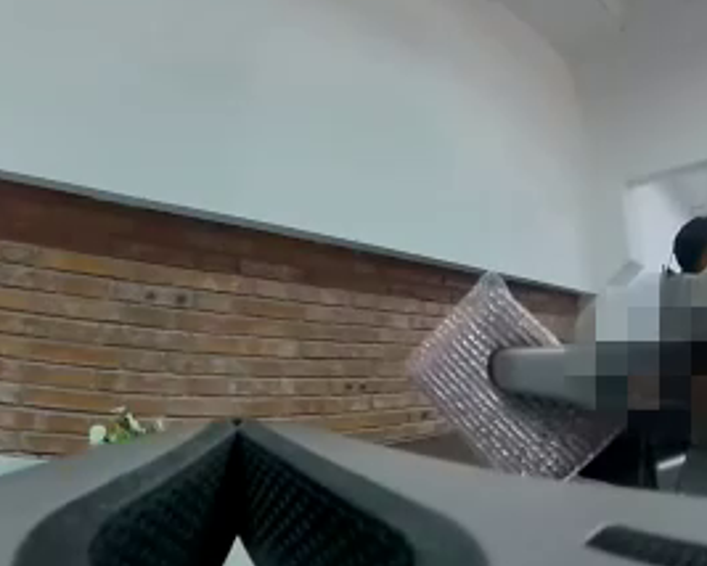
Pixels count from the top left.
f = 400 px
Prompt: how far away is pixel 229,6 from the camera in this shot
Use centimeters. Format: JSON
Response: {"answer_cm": 97.4}

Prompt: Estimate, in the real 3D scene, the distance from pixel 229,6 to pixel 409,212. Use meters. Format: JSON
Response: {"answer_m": 0.886}

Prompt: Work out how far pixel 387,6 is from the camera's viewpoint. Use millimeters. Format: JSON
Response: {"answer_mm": 1446}

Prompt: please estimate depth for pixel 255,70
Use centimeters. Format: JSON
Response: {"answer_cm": 102.2}

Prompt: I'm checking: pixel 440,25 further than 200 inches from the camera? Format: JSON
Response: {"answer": false}

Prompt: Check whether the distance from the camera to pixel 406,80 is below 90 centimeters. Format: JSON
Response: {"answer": false}

